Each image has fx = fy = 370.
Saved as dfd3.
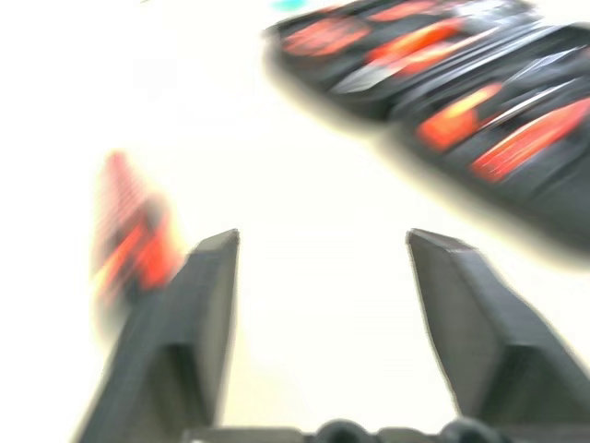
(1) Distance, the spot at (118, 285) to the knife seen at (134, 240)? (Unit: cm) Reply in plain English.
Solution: In the real scene, the spot at (118, 285) and the knife seen at (134, 240) are separated by 2.3 cm, point to point.
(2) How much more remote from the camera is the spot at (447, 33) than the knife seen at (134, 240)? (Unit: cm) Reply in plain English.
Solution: The spot at (447, 33) is more remote from the camera than the knife seen at (134, 240) by 10.9 cm.
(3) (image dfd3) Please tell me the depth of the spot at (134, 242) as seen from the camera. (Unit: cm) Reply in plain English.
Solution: The camera sees the spot at (134, 242) at a depth of 16.0 cm.
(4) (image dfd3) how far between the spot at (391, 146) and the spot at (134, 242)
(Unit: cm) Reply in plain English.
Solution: From the spot at (391, 146) to the spot at (134, 242) it is 14.7 cm.
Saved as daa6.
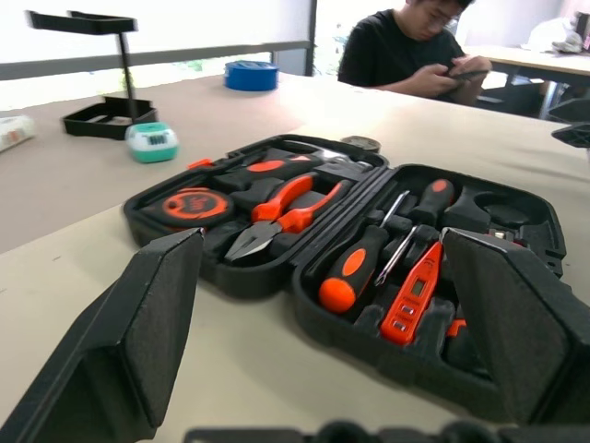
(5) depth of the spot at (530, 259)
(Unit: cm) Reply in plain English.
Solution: The spot at (530, 259) has a depth from the camera of 7.4 cm.
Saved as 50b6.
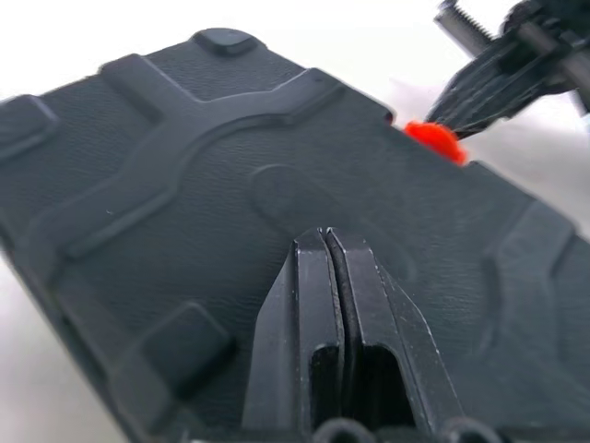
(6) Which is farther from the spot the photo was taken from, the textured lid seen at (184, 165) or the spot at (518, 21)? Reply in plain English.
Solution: In this photo, of the textured lid seen at (184, 165) and the spot at (518, 21), the more distant one is the spot at (518, 21).
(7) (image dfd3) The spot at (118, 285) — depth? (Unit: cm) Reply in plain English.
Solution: By my estimate, the spot at (118, 285) is 14.7 cm from the camera.
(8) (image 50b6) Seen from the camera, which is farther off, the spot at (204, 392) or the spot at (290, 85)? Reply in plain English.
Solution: From the camera's viewpoint, the farther of the spot at (204, 392) and the spot at (290, 85) is the spot at (290, 85).
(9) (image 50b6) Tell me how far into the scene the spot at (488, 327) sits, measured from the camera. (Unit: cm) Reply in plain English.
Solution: Seen from the camera, the spot at (488, 327) lies at a depth of 9.9 cm.
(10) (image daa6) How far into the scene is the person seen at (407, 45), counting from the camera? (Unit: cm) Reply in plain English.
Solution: The person seen at (407, 45) is at a depth of 117.5 cm.
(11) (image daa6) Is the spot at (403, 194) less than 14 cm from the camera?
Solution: no
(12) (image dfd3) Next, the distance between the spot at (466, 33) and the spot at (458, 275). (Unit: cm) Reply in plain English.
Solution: The distance from the spot at (466, 33) to the spot at (458, 275) is 26.2 cm.
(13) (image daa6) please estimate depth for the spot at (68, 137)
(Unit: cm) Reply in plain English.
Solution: The spot at (68, 137) is at a depth of 44.2 cm.
